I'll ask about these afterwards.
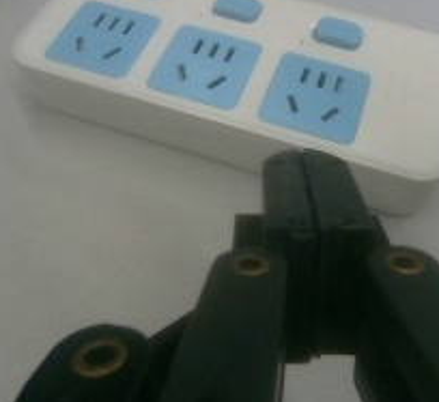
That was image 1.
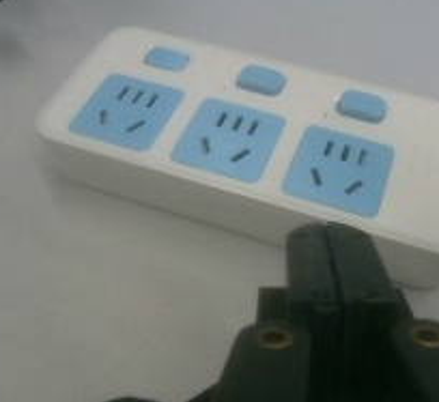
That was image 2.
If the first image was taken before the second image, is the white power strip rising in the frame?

No.

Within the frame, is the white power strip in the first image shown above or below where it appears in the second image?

Above.

